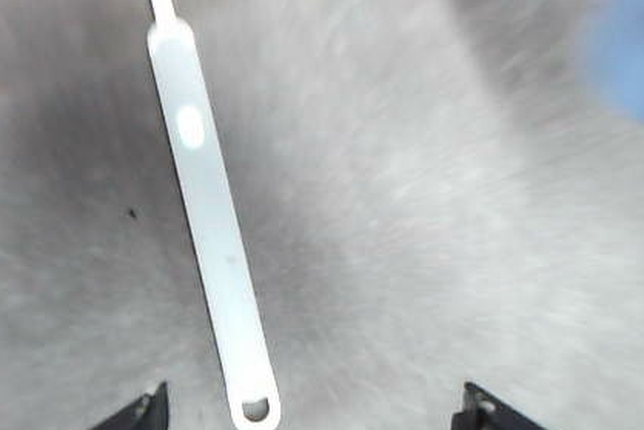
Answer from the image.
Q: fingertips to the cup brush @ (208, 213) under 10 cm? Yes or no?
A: No
